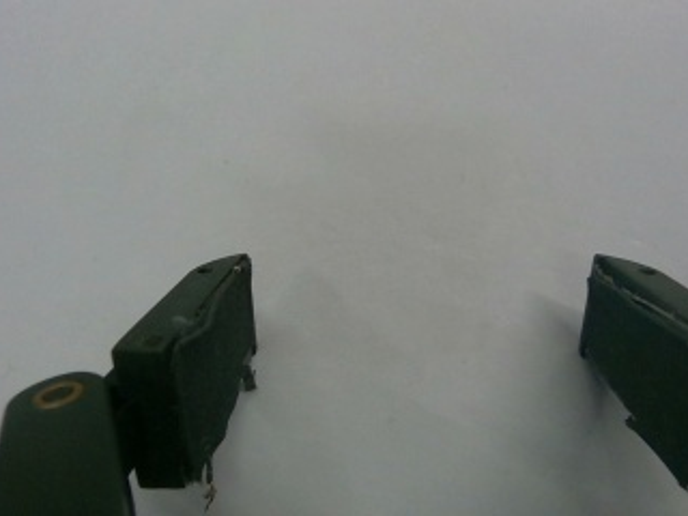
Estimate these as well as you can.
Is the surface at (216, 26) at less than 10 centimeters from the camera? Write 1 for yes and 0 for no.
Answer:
0
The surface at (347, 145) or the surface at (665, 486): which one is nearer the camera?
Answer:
the surface at (665, 486)
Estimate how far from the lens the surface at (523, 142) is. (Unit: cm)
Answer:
13.4 centimeters
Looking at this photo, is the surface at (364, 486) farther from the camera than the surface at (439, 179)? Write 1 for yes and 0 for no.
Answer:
0
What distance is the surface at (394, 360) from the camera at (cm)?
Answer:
10.8 centimeters
